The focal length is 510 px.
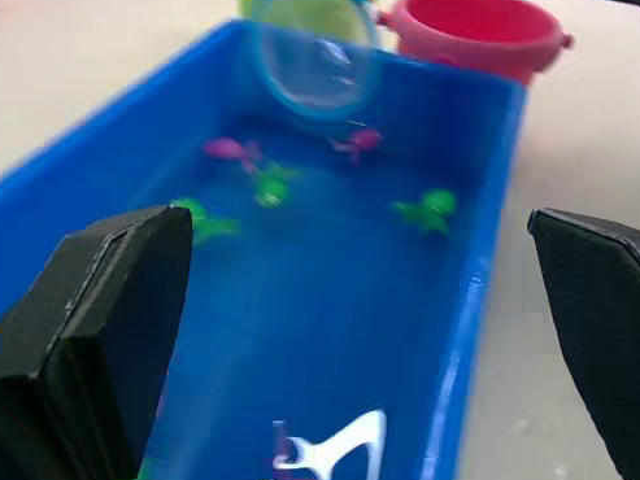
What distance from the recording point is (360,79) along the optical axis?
30.3 cm

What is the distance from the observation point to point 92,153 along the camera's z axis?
0.25 meters

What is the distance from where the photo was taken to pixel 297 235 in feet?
0.93

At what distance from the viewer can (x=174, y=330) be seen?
87 millimetres

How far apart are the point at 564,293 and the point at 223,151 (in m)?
0.27

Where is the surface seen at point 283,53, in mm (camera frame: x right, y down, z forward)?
(-22, -110, 303)

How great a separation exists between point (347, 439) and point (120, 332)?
155mm

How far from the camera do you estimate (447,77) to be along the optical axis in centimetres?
30.2

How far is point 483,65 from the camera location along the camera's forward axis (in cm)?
30.2

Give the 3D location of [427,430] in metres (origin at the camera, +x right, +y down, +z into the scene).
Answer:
(0.033, 0.058, 0.153)

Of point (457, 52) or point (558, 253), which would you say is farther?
point (457, 52)

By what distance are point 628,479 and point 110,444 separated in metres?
0.07

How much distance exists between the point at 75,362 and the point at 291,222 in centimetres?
23.4

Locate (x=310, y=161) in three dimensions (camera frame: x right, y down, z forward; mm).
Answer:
(-6, -50, 330)

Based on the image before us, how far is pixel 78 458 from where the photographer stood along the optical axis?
6.2cm

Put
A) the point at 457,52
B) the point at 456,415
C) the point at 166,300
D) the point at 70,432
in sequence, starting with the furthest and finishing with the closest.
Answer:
the point at 457,52 → the point at 456,415 → the point at 166,300 → the point at 70,432

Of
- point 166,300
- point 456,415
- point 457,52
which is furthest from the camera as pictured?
point 457,52

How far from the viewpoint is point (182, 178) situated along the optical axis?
0.31m

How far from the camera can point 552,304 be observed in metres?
0.09

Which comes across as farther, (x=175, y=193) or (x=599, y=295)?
(x=175, y=193)

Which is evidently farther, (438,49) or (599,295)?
(438,49)

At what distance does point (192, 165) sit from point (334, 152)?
0.298ft

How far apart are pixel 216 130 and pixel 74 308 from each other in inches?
11.30
